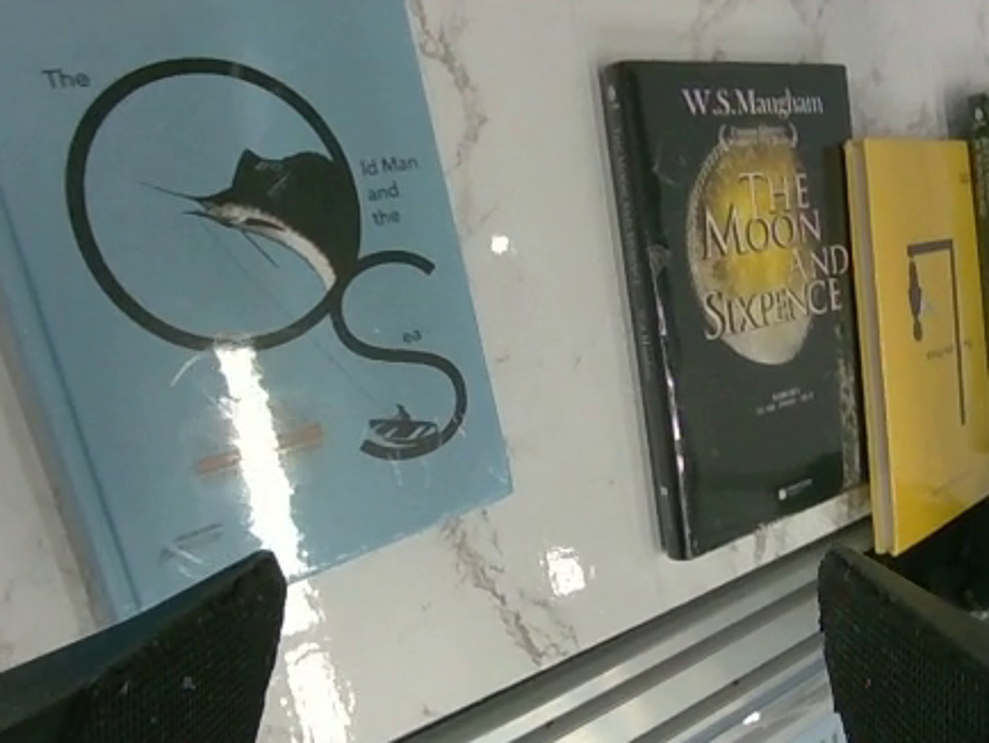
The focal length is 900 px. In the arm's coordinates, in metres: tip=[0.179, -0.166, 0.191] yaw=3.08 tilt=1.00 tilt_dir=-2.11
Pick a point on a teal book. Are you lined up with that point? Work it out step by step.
Teal book: at (174, 90)
Spot straight below the gripper: (244, 487)
Offset right in the picture ≈ -0.021 m
Offset up in the picture ≈ 0.122 m
Picture right, in the arm's axes = (cos(yaw), sin(yaw)) = (cos(3.08), sin(3.08)) = (-0.998, 0.062)
Picture up, in the arm's axes = (-sin(yaw), cos(yaw)) = (-0.062, -0.998)
Move = offset right × picture right + offset up × picture up = -0.021 × (-0.998, 0.062) + 0.122 × (-0.062, -0.998) = (0.013, -0.123) m
Goal = tip + move = (0.179, -0.166) + (0.013, -0.123) = (0.192, -0.289) m
Distance to move = √(0.013² + (-0.123)²) = 0.124 m
Lined up (within 0.02 m)? 0.124 ≥ 0.02, so no
